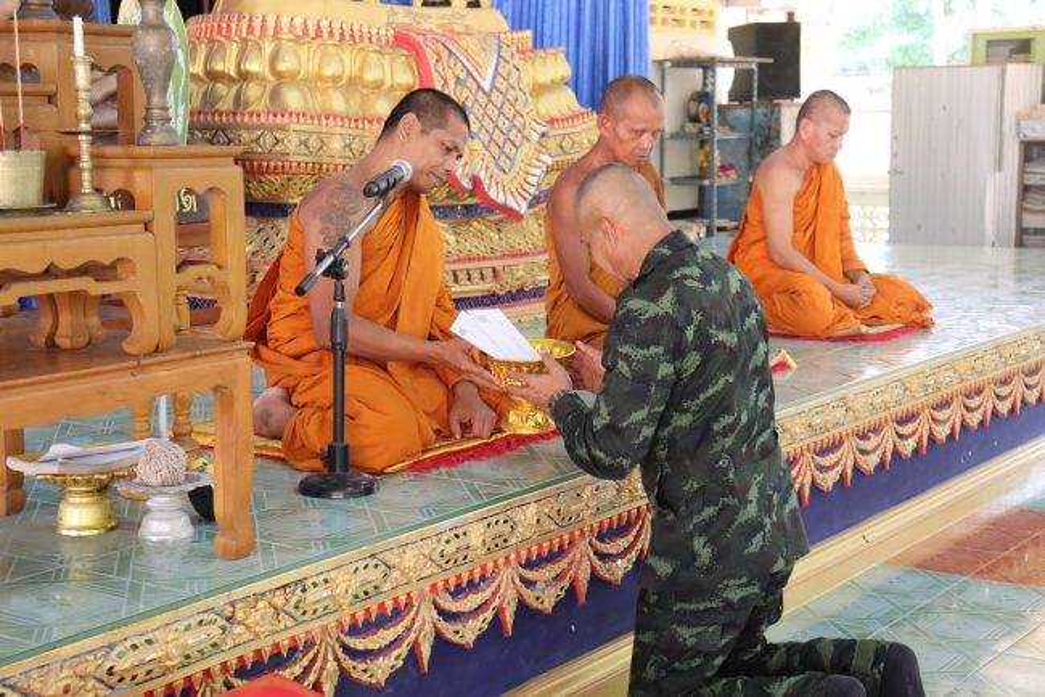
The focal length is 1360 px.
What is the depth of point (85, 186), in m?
2.242
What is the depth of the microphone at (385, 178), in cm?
285.9
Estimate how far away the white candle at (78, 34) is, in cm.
218.6
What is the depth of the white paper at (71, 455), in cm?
284.0
